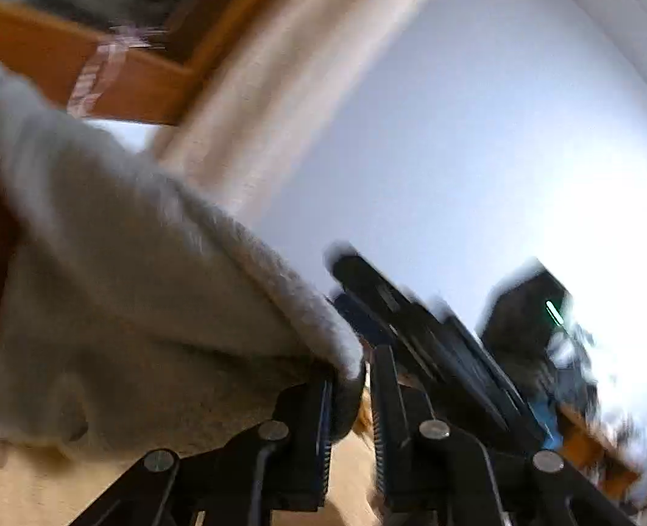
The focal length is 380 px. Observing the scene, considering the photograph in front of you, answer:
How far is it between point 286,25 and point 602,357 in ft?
10.183

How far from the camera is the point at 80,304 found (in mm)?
119

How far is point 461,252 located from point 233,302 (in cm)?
225.5

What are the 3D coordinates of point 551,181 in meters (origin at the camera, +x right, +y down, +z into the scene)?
(1.448, -0.521, 2.038)

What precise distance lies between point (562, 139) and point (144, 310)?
257.6 cm

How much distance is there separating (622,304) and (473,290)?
134.6 cm

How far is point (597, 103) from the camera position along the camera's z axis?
6.179 feet

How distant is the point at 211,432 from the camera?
11.1 centimetres

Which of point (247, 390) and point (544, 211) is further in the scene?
point (544, 211)

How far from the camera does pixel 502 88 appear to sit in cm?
190.7

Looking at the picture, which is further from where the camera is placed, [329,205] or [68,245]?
[329,205]

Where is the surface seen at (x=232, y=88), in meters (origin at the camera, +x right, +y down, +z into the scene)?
(-0.179, -0.331, 0.648)

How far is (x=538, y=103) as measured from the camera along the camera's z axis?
191.7 centimetres

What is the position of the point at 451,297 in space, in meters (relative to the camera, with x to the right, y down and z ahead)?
(0.812, 0.223, 2.278)

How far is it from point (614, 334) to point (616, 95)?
6.044ft

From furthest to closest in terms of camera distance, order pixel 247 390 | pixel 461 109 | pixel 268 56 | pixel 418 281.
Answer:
pixel 418 281, pixel 461 109, pixel 268 56, pixel 247 390

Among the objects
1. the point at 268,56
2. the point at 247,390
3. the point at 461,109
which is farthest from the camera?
the point at 461,109

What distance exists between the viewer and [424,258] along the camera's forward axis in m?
2.222

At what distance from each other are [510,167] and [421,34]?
971mm

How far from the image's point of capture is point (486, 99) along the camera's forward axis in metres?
1.934

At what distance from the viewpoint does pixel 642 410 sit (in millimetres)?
2422

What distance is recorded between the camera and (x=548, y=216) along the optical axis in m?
2.097

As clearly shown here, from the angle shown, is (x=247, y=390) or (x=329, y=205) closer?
(x=247, y=390)
